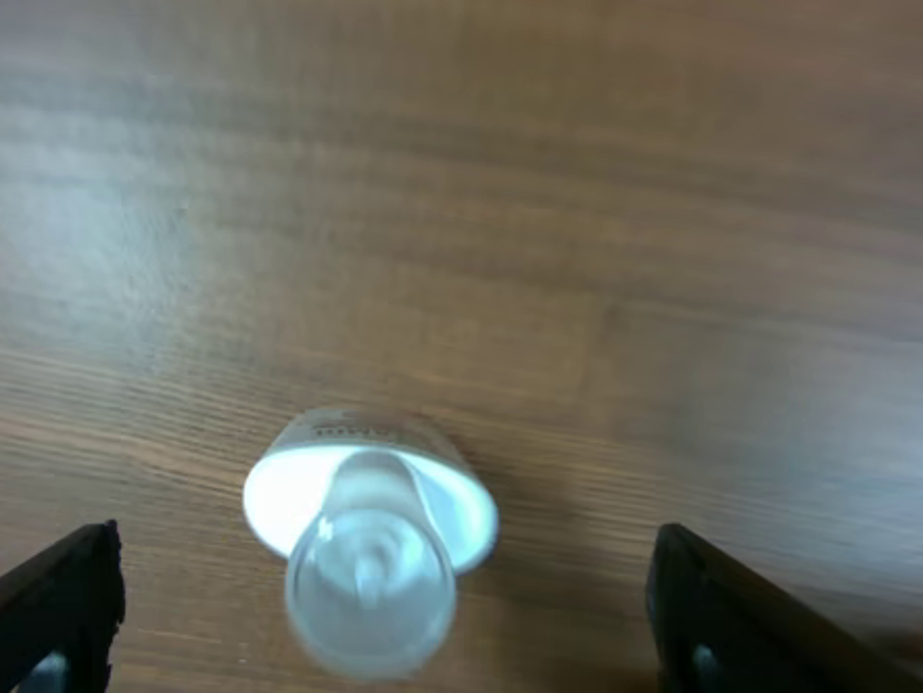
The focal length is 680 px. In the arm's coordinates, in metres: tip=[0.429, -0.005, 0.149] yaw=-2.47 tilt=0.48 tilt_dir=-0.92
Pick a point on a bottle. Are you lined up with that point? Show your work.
Bottle: at (368, 497)
Where the gripper would land: (385, 510)
Gap right in the picture ≈ -0.004 m
Gap up in the picture ≈ 0.000 m
Picture right, in the arm's axes = (cos(yaw), sin(yaw)) = (cos(-2.47), sin(-2.47)) = (-0.783, -0.622)
Picture up, in the arm's axes = (-sin(yaw), cos(yaw)) = (0.622, -0.783)
Move = gap right · picture right + gap up · picture up = -0.004 · (-0.783, -0.622) + 0.000 · (0.622, -0.783) = (0.003, 0.002) m
Target = tip + move = (0.429, -0.005) + (0.003, 0.002) = (0.432, -0.003) m
Distance to move = √(0.003² + 0.002²) = 0.004 m
Lined up (within 0.02 m)? 0.004 < 0.02, so yes
